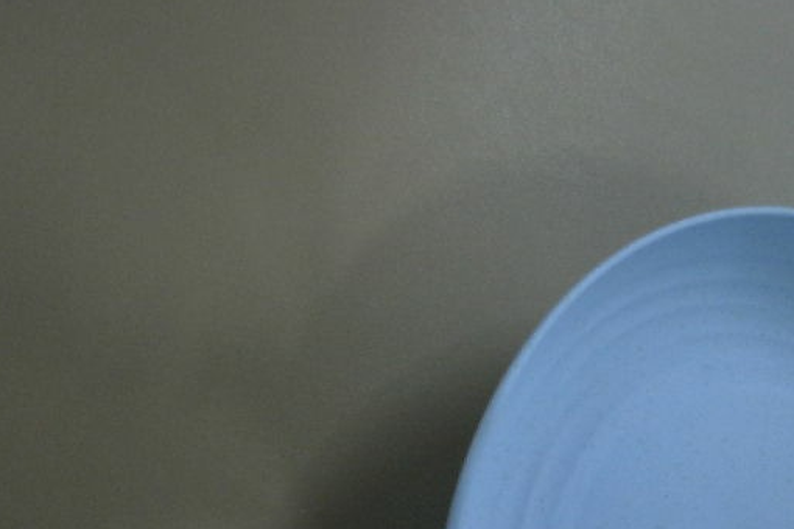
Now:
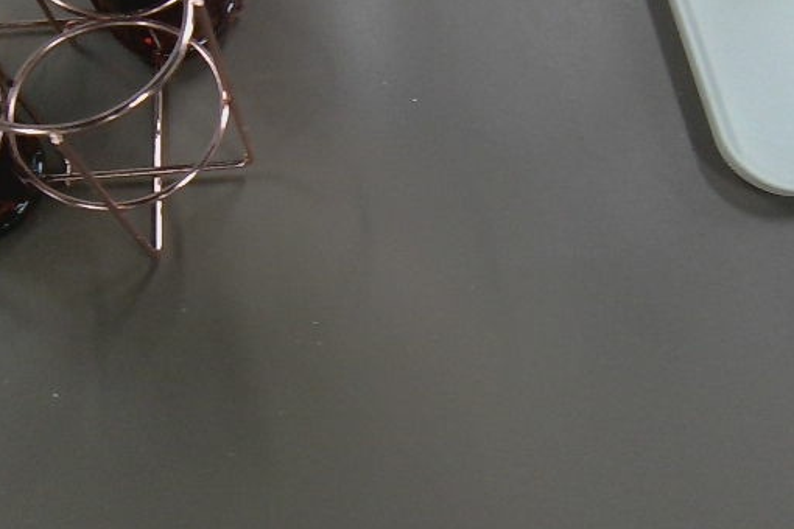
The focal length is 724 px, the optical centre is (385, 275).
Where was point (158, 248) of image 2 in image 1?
out of view
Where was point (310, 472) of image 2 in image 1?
out of view
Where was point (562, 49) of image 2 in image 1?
out of view
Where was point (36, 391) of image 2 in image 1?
out of view
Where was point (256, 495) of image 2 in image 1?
out of view
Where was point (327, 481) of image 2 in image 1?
out of view
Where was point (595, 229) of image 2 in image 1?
out of view
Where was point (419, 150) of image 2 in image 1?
out of view
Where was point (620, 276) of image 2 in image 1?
out of view
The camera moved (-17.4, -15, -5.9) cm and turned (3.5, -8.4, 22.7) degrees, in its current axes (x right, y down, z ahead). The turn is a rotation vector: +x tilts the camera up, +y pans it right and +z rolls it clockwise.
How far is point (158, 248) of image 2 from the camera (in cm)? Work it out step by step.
Same point in image 1: out of view, so can't triangulate
Estimated depth ≈ 33.2 cm
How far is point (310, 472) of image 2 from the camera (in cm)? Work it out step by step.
Same point in image 1: out of view, so can't triangulate
Estimated depth ≈ 30.4 cm
